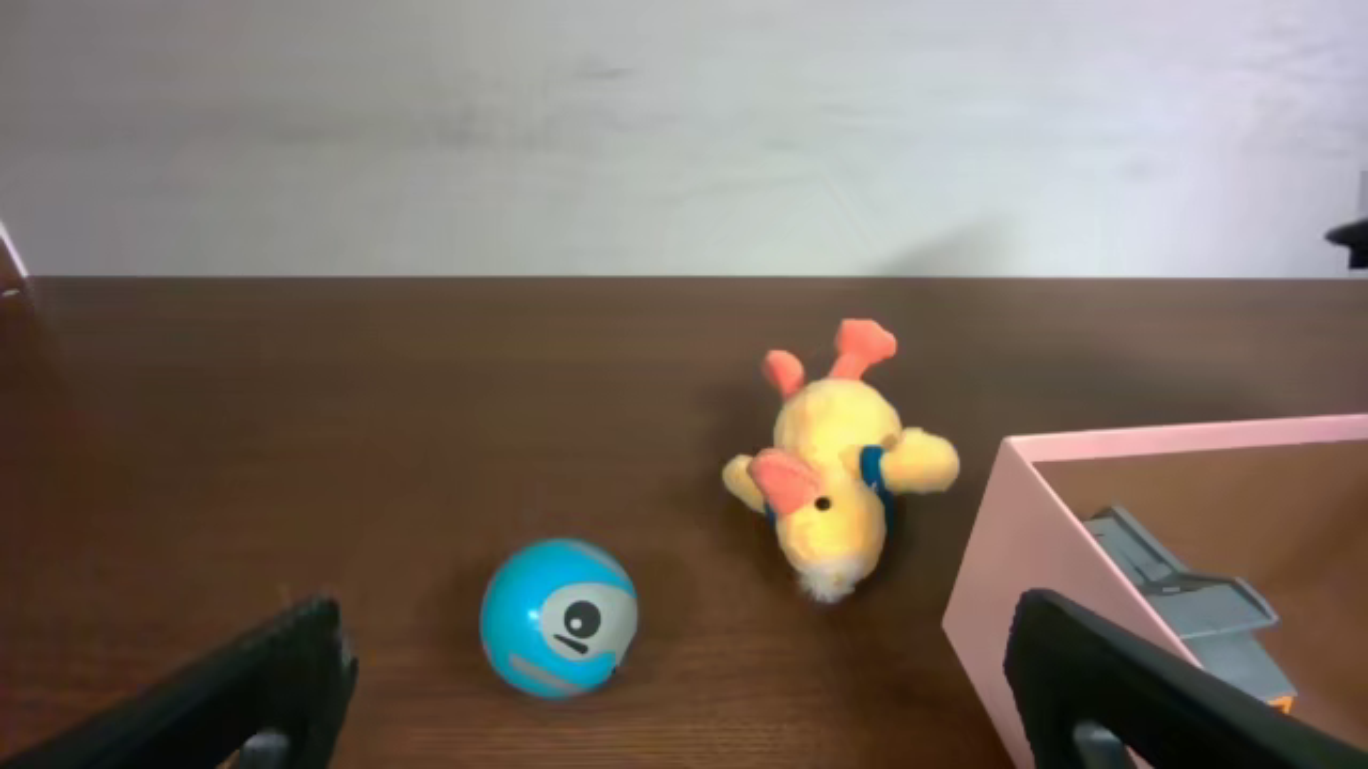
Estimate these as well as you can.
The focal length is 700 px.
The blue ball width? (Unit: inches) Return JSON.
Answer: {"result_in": 2.2}
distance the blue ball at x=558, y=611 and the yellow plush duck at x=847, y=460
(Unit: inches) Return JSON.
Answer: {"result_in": 6.1}
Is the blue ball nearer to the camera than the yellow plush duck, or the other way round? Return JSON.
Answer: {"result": "blue ball"}
